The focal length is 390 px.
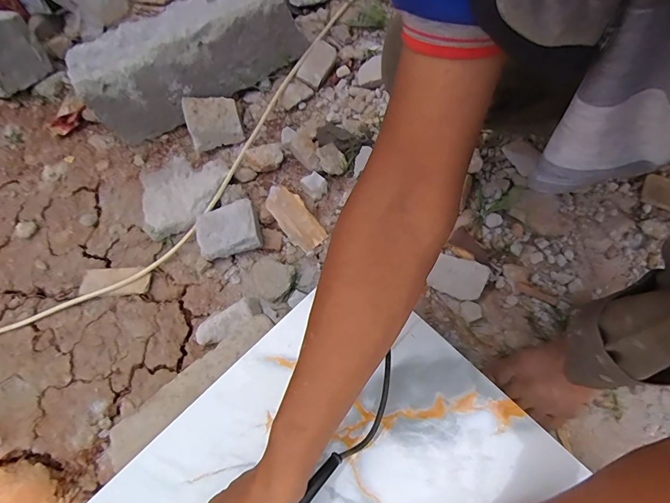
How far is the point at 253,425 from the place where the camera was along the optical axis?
0.456 meters

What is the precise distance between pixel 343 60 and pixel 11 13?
808mm

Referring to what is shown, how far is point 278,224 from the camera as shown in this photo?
2.336 feet

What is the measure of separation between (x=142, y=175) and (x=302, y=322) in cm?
51.0

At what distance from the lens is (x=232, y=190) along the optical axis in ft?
2.445

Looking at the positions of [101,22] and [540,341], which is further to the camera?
[101,22]

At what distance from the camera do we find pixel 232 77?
0.824m

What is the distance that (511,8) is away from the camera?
181 mm

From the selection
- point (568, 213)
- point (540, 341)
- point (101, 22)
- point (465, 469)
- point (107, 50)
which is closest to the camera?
point (465, 469)

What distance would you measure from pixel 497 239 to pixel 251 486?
1.594 ft

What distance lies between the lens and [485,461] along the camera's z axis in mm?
392

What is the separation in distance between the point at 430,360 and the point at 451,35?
348 mm

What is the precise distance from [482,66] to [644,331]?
0.212 m

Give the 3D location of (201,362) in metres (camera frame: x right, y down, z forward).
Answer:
(-0.168, 0.142, 0.510)

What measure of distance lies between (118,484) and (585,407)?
567 mm

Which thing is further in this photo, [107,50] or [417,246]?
[107,50]

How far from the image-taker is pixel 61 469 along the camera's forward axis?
580mm

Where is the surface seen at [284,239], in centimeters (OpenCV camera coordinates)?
(-8.8, -2.1, 71.2)

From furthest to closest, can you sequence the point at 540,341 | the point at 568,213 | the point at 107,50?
the point at 107,50 > the point at 568,213 > the point at 540,341

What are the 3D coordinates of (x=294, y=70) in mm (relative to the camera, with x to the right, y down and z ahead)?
(-81, -378, 826)

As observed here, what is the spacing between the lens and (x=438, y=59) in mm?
230

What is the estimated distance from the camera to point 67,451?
58.5 cm

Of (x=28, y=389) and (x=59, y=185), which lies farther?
(x=59, y=185)
